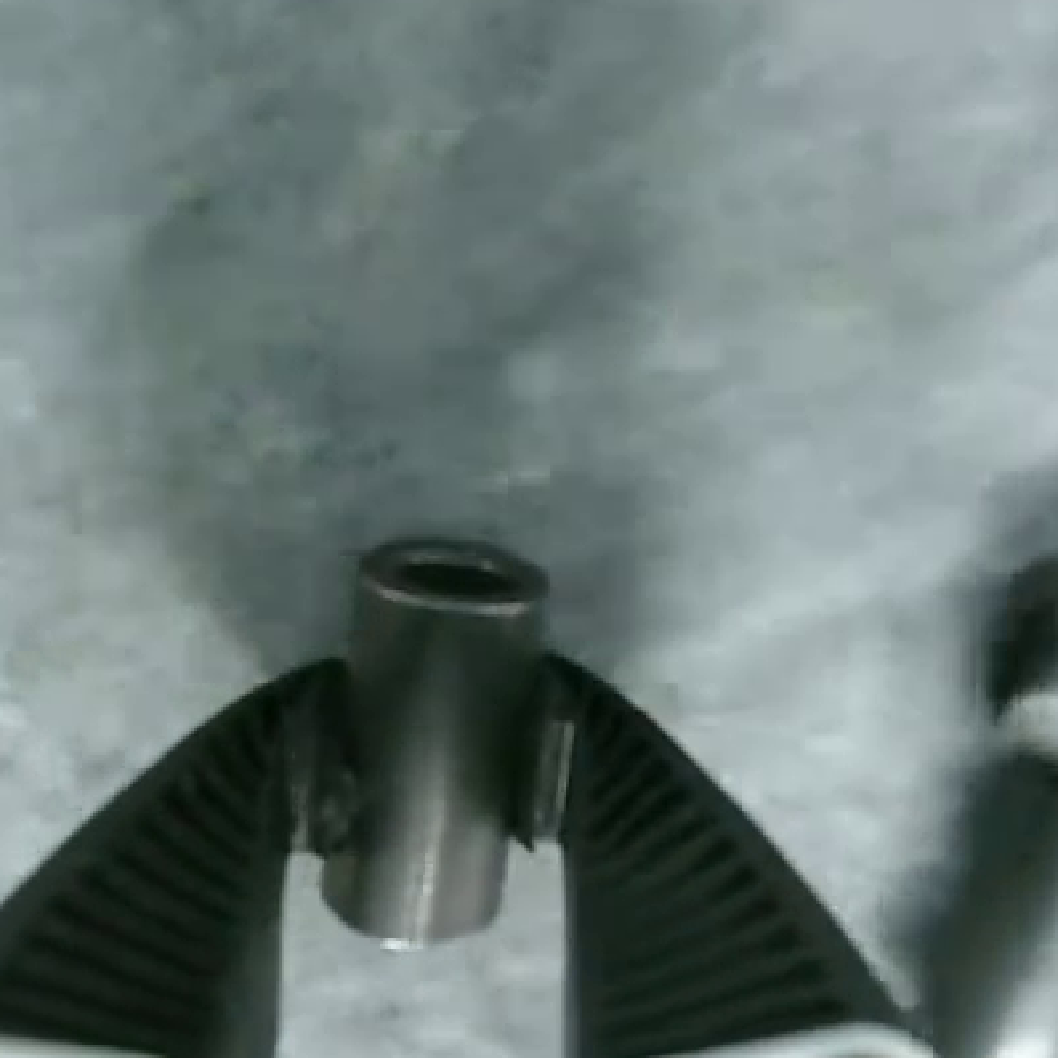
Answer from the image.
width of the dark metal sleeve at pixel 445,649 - 1.6 centimetres.
